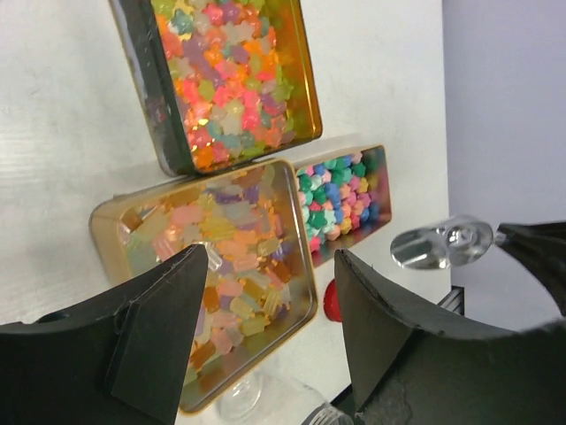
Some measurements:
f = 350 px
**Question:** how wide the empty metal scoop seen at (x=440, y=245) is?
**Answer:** 55 mm

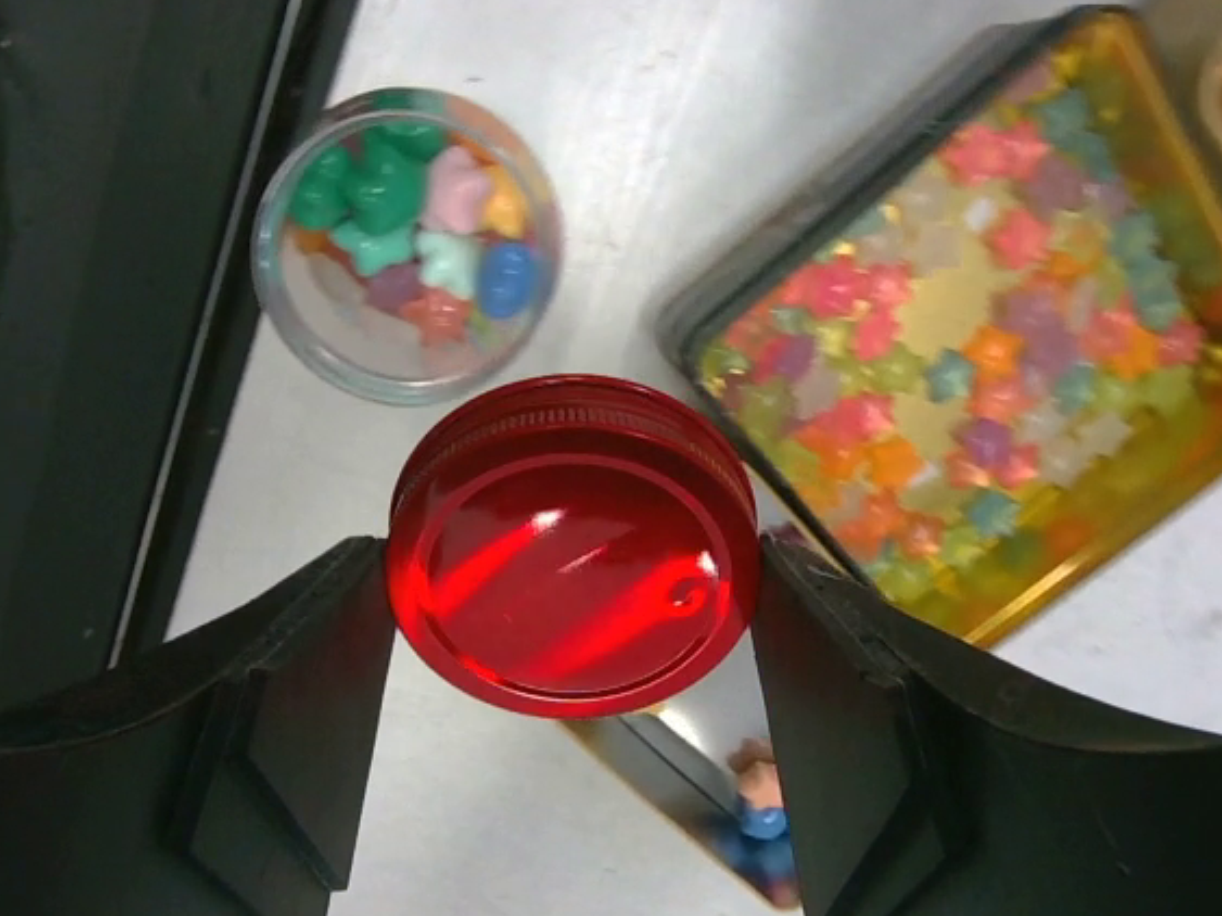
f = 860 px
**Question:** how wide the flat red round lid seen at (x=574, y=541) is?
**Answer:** 59 mm

